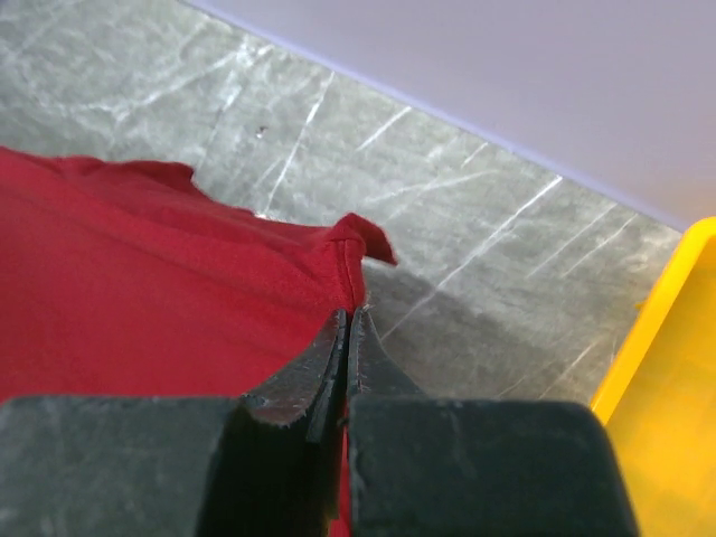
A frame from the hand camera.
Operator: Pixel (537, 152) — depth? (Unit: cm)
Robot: Approx. 36.2 cm
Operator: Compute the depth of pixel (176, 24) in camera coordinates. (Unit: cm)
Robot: Approx. 51.7 cm
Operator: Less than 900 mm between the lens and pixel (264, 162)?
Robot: Yes
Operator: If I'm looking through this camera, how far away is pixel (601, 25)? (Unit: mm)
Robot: Approx. 215 mm
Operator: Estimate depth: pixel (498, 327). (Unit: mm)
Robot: Approx. 347 mm
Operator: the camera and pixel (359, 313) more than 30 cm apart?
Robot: No
